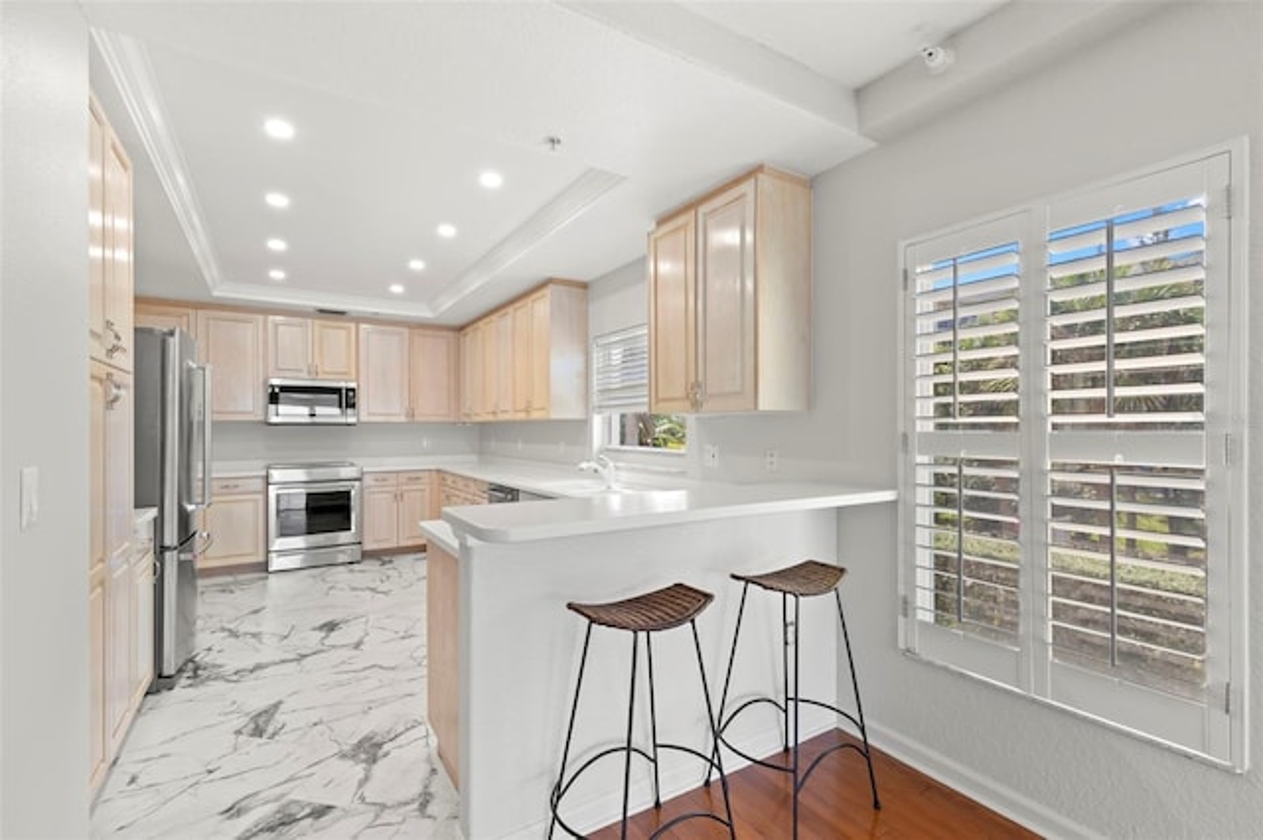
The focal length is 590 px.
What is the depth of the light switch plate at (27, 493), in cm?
120.8
